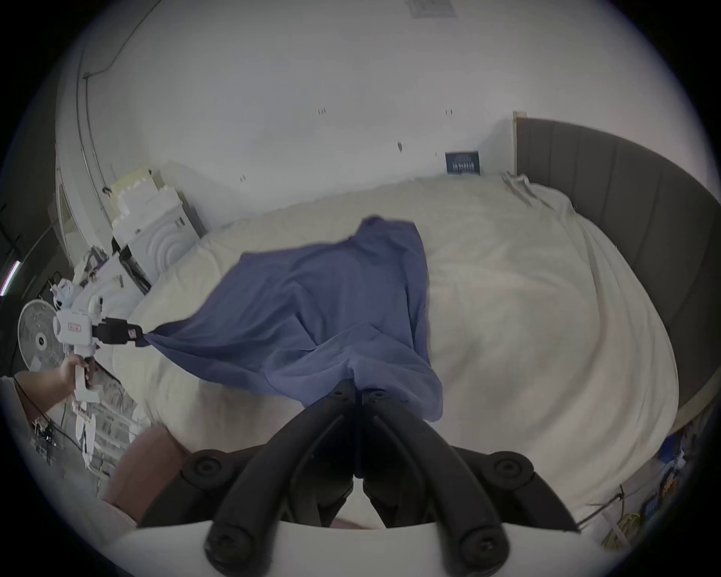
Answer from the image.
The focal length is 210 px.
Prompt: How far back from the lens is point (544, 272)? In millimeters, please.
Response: 311 mm

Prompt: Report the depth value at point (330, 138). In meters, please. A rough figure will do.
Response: 0.92 m

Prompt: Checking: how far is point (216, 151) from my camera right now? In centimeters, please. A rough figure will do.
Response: 100 cm

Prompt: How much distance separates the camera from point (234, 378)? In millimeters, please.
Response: 283 mm

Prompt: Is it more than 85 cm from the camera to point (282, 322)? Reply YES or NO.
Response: NO

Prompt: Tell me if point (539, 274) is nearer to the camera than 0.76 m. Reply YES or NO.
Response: YES

